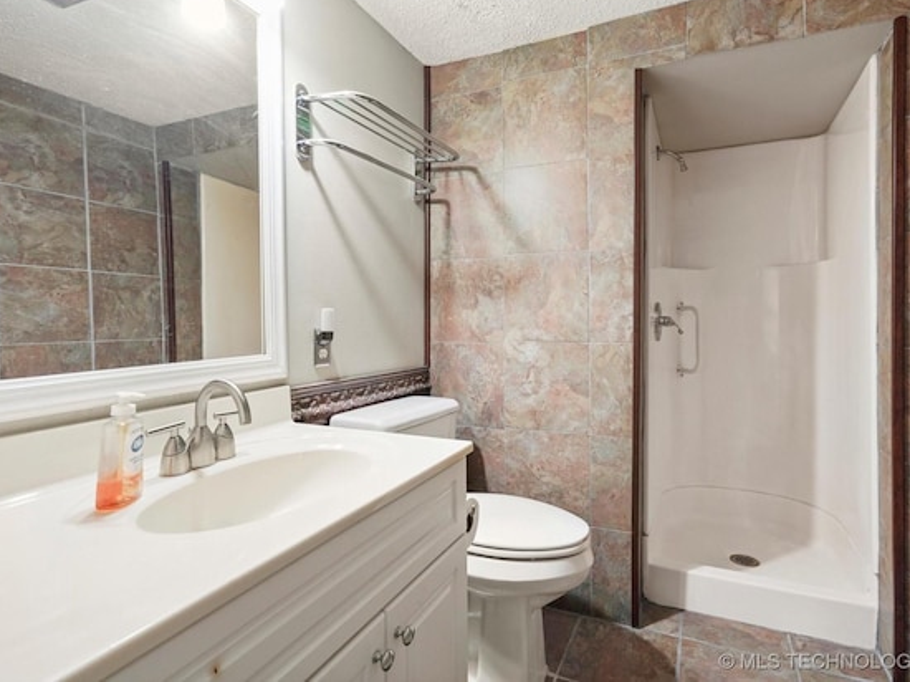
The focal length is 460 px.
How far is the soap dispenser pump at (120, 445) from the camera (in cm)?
72.5
